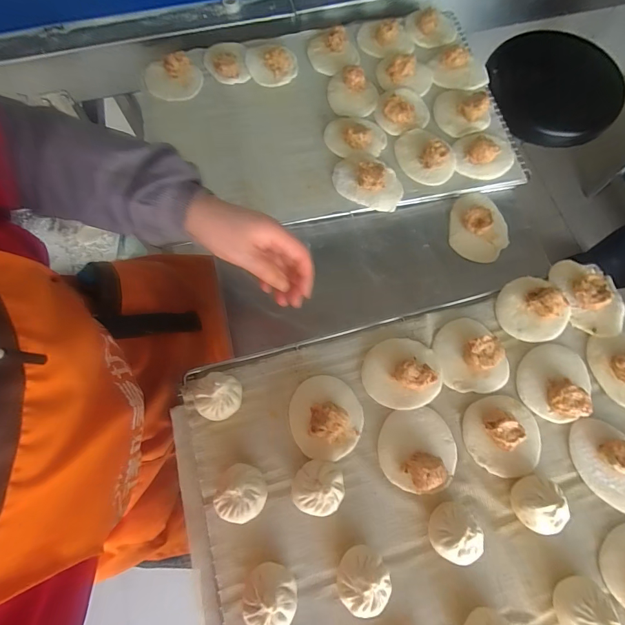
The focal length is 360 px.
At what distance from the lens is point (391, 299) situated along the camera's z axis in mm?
514

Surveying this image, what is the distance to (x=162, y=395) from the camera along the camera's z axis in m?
0.470

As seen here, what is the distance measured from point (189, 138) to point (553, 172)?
1465 millimetres

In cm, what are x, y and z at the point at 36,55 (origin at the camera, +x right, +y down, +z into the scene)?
(-50.5, -47.1, 66.0)

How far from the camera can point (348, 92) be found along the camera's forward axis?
2.010 ft

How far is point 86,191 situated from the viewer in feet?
1.095

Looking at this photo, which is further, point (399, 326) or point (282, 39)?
point (282, 39)

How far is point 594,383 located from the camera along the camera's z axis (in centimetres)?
45.9

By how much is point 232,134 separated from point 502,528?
68.0 centimetres

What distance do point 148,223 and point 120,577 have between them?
4.730ft

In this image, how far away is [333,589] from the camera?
1.274 feet

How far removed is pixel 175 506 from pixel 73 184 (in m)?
0.431

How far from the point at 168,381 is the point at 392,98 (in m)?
0.561

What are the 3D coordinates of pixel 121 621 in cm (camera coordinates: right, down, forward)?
(-62.1, 100.3, 117.1)

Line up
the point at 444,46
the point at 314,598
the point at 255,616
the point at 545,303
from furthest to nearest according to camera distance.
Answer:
the point at 444,46 > the point at 545,303 > the point at 314,598 > the point at 255,616

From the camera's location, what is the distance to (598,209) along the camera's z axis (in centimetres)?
141.8

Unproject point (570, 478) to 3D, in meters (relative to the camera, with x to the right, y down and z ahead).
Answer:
(0.302, 0.195, 0.423)

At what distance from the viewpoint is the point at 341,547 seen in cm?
39.1

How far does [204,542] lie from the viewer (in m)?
0.400

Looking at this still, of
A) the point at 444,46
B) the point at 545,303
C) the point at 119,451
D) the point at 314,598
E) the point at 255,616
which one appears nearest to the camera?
the point at 119,451

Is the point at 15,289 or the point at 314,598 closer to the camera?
the point at 15,289

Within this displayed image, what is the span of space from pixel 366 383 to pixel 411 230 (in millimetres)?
260

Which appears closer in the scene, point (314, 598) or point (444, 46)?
point (314, 598)
